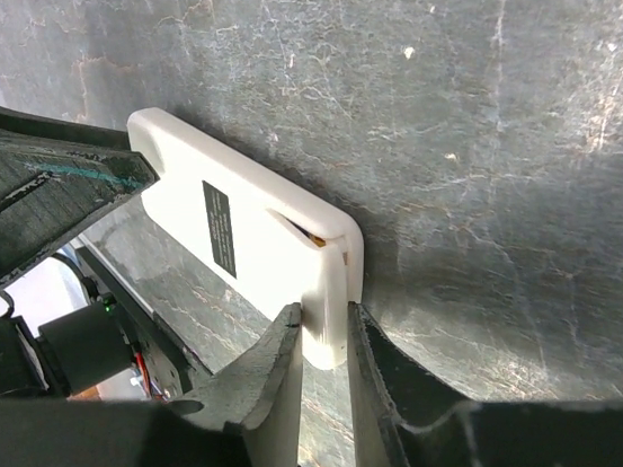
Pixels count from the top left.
Horizontally, the dark label is offset from the gripper to the left.
The fingertips would draw even with the dark label after a forward move of 4 centimetres.
